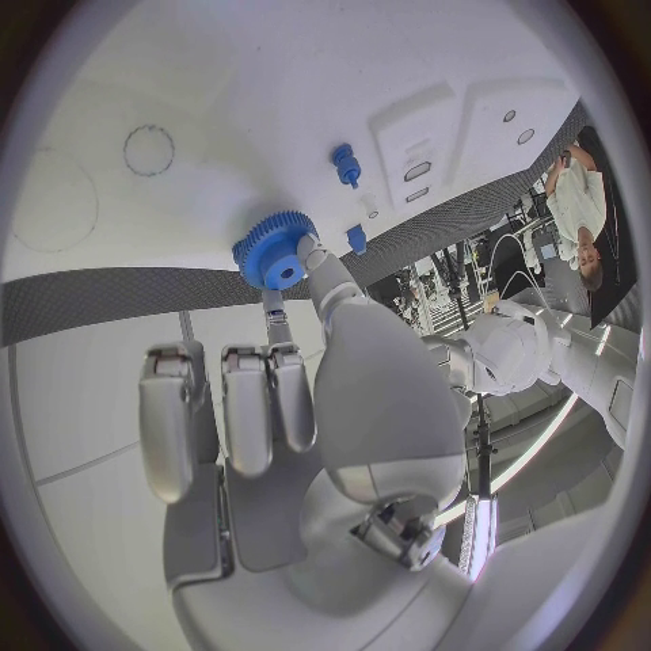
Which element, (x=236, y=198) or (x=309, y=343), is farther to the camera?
(x=309, y=343)

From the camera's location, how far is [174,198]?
0.07 metres

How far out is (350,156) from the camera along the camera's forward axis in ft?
0.31

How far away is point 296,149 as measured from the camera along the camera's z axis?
0.09m

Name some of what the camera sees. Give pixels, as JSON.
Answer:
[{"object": "board", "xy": [122, 82]}]

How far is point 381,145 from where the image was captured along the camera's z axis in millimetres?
91

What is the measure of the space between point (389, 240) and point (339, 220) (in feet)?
0.52

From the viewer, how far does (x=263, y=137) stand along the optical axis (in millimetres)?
71

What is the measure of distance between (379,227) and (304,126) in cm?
16.9

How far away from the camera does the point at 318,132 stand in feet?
0.26

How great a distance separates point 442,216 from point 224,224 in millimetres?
318

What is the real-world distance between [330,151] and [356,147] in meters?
0.02

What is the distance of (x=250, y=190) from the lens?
0.328 ft

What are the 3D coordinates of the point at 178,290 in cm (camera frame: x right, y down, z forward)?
(-16.1, -3.2, 17.3)

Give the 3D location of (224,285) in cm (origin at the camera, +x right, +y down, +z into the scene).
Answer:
(-12.4, -4.2, 22.1)

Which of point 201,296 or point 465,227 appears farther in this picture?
point 465,227

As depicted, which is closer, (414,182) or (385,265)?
(414,182)

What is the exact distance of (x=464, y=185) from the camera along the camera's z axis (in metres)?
0.15
